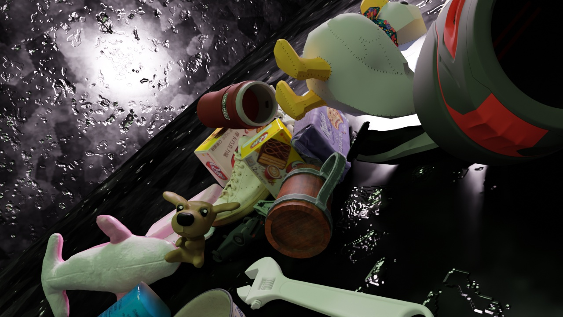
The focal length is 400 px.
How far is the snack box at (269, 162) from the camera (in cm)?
66.3
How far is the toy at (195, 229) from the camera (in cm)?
65.4
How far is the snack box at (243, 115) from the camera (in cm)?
90.0
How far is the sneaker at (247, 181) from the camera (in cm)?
73.4
